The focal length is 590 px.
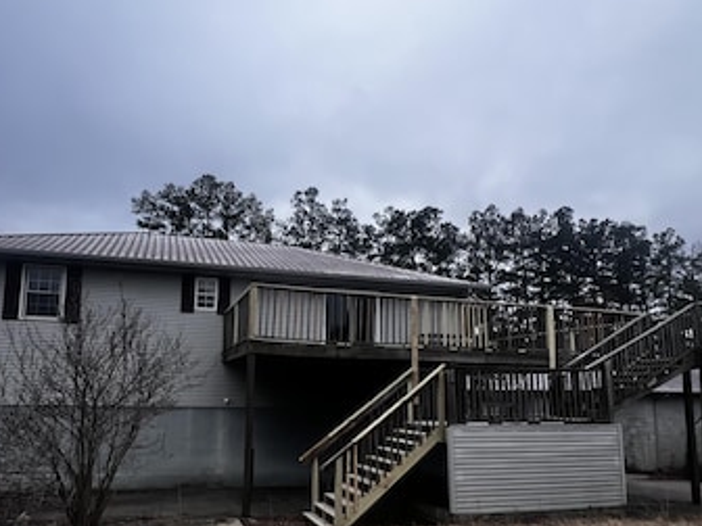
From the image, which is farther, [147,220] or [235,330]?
[147,220]

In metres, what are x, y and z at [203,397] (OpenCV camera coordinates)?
(-3.27, 2.99, 12.54)

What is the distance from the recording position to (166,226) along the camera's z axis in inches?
1189

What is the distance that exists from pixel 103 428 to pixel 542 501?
6764 millimetres

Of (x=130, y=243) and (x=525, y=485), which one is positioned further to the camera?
(x=130, y=243)

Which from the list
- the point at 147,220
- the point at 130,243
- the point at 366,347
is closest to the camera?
the point at 366,347

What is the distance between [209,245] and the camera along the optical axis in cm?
1619

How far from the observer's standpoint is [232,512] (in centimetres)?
965

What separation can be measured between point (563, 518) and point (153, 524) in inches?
245

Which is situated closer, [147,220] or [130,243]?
[130,243]

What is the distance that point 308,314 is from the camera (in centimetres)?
1121

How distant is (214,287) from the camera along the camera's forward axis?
1316 cm

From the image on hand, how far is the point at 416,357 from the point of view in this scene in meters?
10.4

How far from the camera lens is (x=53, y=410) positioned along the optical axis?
757 centimetres

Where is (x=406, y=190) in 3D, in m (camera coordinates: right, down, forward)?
(3.07, -4.02, 35.08)

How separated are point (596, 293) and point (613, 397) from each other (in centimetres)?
2628

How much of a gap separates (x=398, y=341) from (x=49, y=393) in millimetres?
6375

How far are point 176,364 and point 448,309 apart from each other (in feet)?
18.9

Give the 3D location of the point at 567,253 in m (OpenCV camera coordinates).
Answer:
(12.01, -0.35, 34.37)

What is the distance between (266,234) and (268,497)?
2151 centimetres

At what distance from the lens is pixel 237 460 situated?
41.0 ft

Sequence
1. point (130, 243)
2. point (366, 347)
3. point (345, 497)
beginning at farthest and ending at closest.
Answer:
point (130, 243) > point (366, 347) > point (345, 497)

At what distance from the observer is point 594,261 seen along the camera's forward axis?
3483 cm
